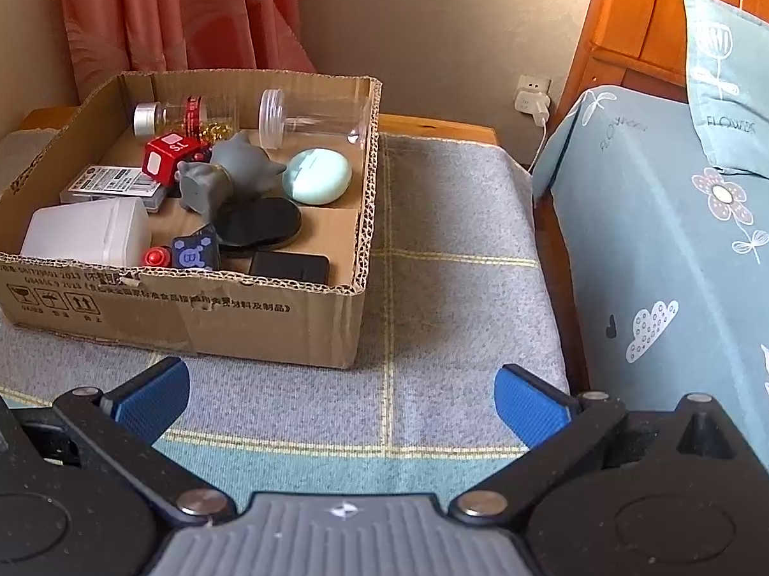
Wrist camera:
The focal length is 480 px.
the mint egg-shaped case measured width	5.0 centimetres.
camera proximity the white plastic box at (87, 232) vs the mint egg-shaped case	The white plastic box.
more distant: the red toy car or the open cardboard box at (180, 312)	The red toy car.
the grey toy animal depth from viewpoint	31.5 centimetres.
